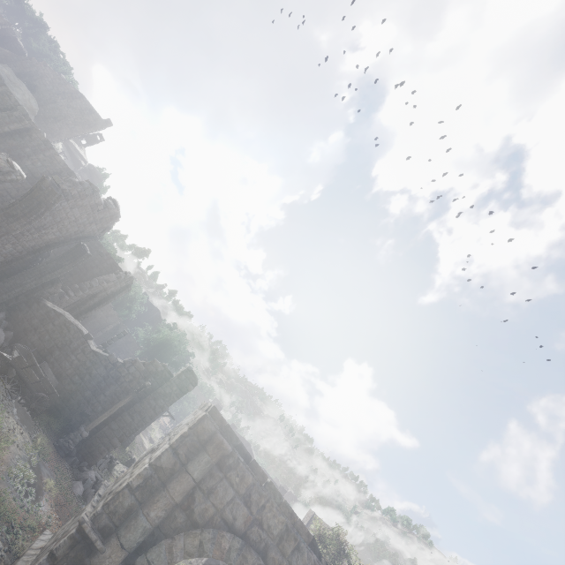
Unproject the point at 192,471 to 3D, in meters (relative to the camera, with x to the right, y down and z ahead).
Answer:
(-2.45, 5.17, 7.71)

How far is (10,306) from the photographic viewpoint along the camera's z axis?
50.6ft

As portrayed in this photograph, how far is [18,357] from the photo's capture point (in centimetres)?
1252

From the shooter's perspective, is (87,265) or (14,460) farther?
(87,265)

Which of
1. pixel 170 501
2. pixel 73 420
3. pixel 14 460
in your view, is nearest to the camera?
pixel 170 501

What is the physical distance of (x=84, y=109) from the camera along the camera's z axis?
162 feet

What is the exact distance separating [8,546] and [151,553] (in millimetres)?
4264

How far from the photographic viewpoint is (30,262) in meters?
16.5

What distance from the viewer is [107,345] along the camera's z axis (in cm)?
2789

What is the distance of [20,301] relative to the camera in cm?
1561

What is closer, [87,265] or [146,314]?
[87,265]

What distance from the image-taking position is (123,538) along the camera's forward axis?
22.2 ft

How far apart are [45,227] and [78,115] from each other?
51.7m

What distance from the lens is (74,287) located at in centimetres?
2039

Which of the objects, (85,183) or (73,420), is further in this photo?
(73,420)

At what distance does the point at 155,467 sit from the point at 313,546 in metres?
5.38

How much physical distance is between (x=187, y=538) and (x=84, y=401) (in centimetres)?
1234

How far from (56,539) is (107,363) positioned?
35.3 ft

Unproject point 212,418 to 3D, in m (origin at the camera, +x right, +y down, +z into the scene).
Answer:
(-2.13, 4.13, 8.55)

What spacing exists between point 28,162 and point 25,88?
38.0 meters

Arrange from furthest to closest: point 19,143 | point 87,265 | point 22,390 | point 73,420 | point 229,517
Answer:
point 87,265, point 19,143, point 73,420, point 22,390, point 229,517

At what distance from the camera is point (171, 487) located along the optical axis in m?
7.44

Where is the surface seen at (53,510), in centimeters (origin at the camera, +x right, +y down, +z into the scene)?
(-816, 813, 1006)
